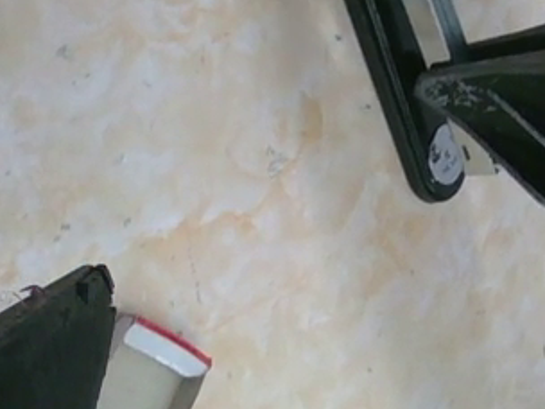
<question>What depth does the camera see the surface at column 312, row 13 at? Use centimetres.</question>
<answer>Maybe 31.4 cm.</answer>
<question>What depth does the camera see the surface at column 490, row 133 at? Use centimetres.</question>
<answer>Maybe 31.2 cm.</answer>
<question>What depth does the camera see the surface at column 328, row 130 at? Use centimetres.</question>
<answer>Maybe 32.6 cm.</answer>
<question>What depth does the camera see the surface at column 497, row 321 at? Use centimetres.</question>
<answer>Maybe 42.4 cm.</answer>
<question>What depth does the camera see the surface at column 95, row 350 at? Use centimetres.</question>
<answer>Maybe 14.2 cm.</answer>
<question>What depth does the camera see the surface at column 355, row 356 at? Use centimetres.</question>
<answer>Maybe 35.0 cm.</answer>
